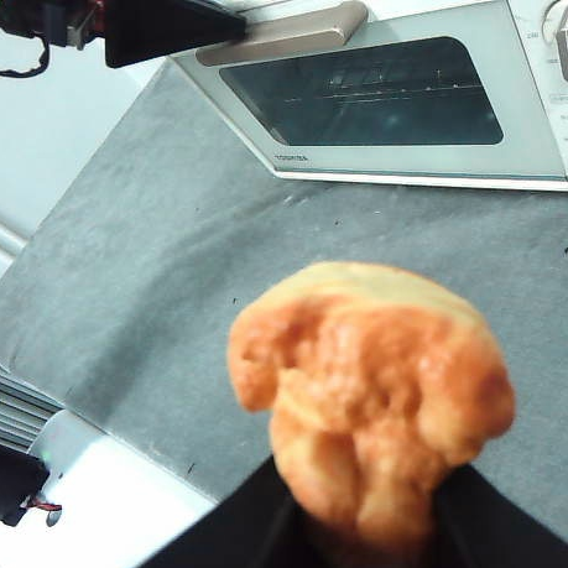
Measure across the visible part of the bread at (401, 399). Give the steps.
Physical span ≈ 3.9 cm
Edge pixels: (278, 468), (499, 346)
Span in the image = √((499 − 278)² + (468 − 346)²) = 252 px
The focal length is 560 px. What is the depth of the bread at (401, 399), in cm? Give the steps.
Depth = focal length × physical span / span in the image = 560 × 3.9 / 252 = 8.7 cm
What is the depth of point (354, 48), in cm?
35.3
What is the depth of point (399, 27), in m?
0.32
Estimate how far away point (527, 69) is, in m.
0.30
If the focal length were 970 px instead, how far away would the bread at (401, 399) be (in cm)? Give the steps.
Depth = focal length × physical span / span in the image = 970 × 3.9 / 252 = 15.0 cm
